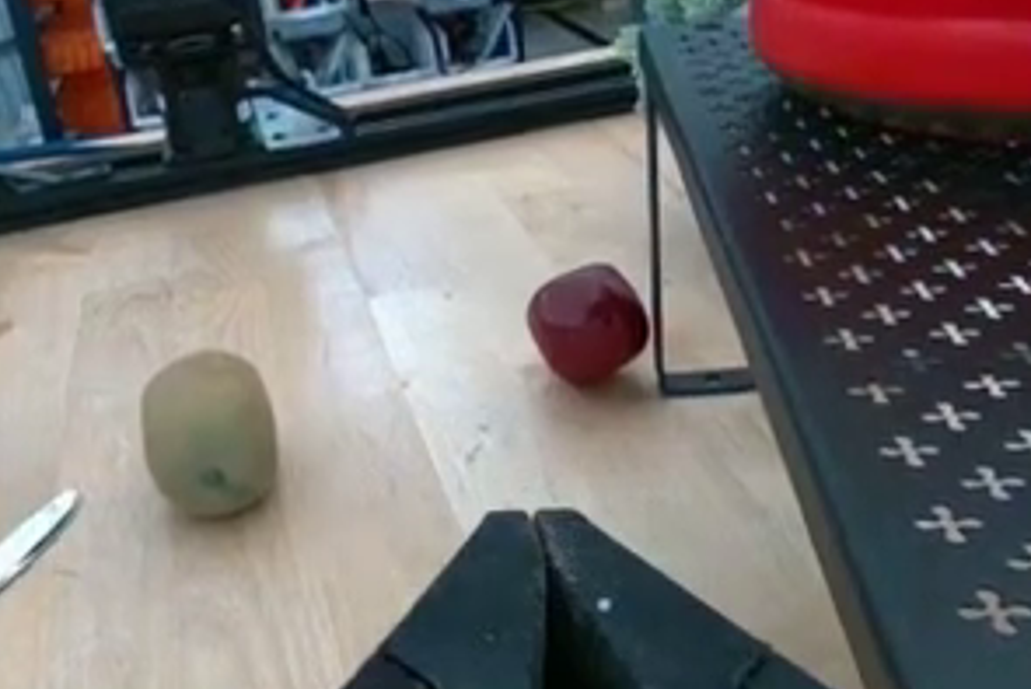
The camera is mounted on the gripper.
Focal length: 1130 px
From the viewpoint of this photo, the dark red fruit near (588, 316) is 43 cm away.
The dark red fruit near (588, 316) has a width of 4 cm.
